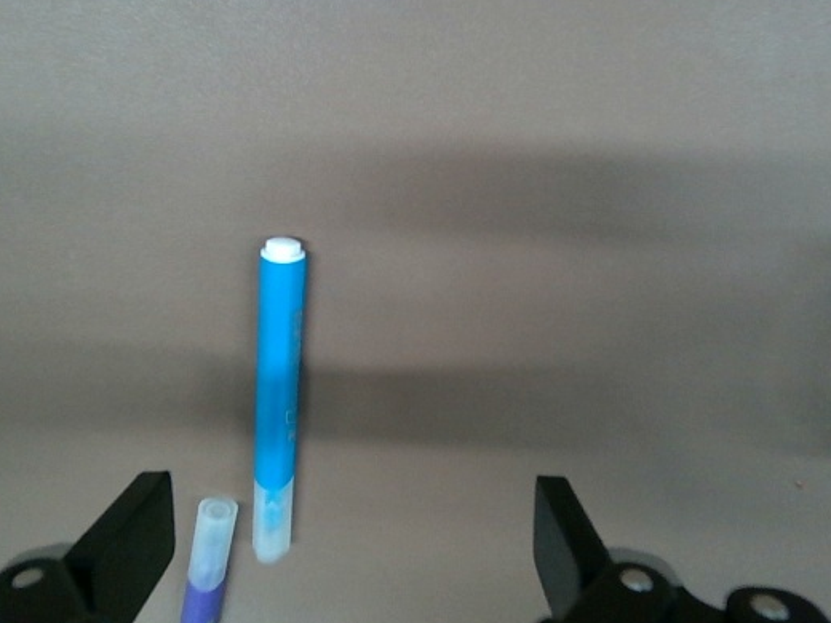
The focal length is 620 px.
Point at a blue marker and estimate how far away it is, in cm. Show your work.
Pixel: (278, 392)
Endpoints: (256, 398), (299, 401)
Size in the image = √((299 − 256)² + (401 − 398)²) = 43 px
Real size ≈ 1.6 cm
Distance from the camera = focal length × real size ÷ size in the image = 620 × 1.6 ÷ 43 = 23.1 cm
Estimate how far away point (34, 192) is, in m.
0.213
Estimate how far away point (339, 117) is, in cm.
20.7
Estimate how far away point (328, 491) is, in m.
0.250
